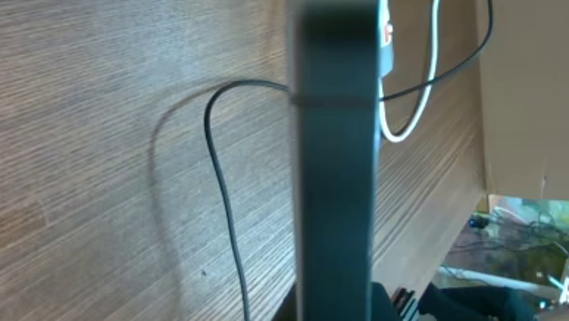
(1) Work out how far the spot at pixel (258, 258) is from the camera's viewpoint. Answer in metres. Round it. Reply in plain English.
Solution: Its depth is about 0.42 meters.
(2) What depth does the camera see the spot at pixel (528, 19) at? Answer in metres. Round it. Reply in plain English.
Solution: Its depth is about 0.74 meters.
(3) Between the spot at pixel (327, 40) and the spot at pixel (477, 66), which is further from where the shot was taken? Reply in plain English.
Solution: The spot at pixel (477, 66) lies farther out.
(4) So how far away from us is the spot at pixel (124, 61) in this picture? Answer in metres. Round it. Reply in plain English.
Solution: Its depth is about 0.31 meters.
